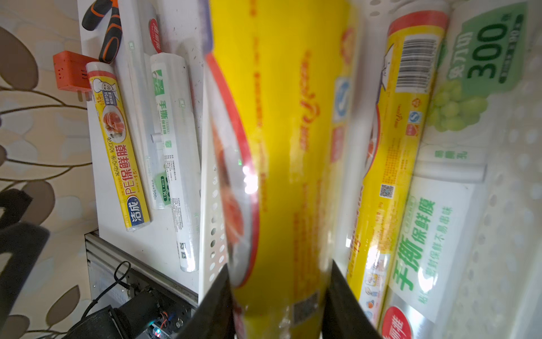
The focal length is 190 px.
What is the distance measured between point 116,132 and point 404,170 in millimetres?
445

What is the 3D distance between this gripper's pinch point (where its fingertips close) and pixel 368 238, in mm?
121

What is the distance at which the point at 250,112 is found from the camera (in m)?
0.052

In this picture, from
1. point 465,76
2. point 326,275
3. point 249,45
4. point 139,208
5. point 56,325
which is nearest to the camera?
point 249,45

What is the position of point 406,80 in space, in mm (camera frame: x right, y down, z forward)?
(106, -65, 151)

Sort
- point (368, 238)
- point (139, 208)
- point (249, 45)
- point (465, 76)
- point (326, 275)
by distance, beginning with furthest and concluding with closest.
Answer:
point (139, 208), point (368, 238), point (465, 76), point (326, 275), point (249, 45)

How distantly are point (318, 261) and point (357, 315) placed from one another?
0.019m

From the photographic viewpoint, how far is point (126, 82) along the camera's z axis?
13.98 inches

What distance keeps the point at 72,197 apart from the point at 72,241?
0.114 metres

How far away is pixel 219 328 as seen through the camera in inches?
2.61

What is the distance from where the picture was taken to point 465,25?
0.130 metres

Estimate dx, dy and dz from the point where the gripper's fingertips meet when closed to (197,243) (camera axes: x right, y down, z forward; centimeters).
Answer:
(-11.7, 5.4, 18.8)

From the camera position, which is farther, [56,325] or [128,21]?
[56,325]

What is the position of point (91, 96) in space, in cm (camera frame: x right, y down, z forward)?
(-36.3, -13.3, 38.0)

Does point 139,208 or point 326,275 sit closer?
point 326,275

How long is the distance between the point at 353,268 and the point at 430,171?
0.369 feet

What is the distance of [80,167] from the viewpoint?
1.553 ft

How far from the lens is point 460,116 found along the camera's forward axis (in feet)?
0.440

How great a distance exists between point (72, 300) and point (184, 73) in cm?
67.4

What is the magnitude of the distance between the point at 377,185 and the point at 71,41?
2.108 feet

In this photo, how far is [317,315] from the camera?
7.2 centimetres

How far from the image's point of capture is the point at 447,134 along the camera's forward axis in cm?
14.0

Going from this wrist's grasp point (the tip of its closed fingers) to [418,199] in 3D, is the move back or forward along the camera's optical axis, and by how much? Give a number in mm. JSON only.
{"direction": "forward", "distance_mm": 61}

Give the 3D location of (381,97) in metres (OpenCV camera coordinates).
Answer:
(0.095, -0.057, 0.166)

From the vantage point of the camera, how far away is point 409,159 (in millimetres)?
158

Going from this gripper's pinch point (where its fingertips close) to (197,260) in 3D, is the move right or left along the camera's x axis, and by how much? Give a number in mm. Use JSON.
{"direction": "left", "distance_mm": 118}

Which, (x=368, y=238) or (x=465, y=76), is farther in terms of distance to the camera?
(x=368, y=238)
